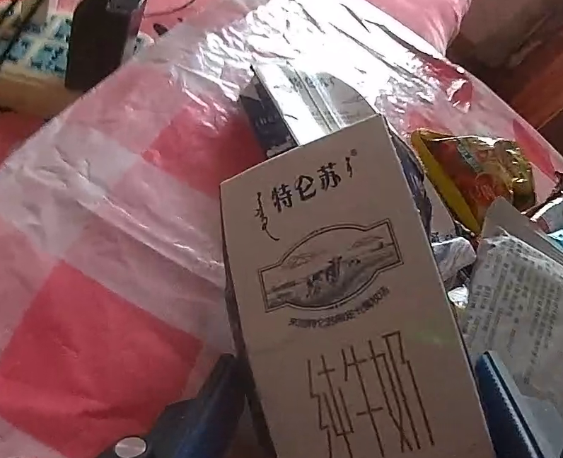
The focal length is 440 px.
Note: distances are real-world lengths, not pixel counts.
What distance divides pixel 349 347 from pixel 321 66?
214mm

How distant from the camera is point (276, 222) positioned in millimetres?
115

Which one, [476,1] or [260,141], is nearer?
[260,141]

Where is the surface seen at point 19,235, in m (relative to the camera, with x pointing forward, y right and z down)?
(0.130, -0.091, 0.001)

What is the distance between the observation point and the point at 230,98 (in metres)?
0.212

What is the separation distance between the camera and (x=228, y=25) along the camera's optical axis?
9.84 inches

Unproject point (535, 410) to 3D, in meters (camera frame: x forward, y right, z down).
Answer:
(0.078, 0.055, 0.040)

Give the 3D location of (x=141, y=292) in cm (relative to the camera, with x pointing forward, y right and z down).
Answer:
(13.9, -4.7, 2.0)

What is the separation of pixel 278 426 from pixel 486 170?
19.2 cm

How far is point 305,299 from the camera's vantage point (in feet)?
0.346

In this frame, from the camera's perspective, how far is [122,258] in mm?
143

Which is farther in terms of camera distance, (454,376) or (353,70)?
(353,70)

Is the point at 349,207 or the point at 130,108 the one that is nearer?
the point at 349,207

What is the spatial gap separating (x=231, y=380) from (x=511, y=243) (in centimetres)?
12.6

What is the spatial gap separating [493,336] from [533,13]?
2.526 metres

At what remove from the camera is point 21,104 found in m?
0.258

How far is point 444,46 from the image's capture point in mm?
744

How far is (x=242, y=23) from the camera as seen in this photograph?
0.846ft

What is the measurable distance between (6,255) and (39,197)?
25 mm

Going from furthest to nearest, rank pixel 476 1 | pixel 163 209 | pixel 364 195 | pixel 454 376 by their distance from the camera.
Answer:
pixel 476 1 > pixel 163 209 > pixel 364 195 > pixel 454 376

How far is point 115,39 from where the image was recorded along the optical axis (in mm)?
230

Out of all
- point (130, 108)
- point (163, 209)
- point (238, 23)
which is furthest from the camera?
point (238, 23)

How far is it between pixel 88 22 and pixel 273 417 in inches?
9.32
